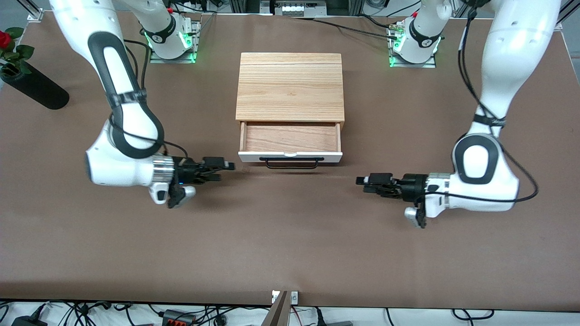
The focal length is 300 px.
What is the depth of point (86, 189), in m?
1.084
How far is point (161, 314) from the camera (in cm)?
93.7
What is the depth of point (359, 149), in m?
1.134
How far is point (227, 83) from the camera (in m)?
1.231
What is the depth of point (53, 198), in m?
1.075
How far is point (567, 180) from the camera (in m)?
1.093
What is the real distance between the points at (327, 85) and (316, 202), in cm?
41.2
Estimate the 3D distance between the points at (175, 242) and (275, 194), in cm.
38.3
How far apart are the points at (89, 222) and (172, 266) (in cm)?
34.9
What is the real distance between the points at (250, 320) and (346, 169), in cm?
61.2
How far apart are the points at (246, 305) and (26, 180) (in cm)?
93.7
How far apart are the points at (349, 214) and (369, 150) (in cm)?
26.3
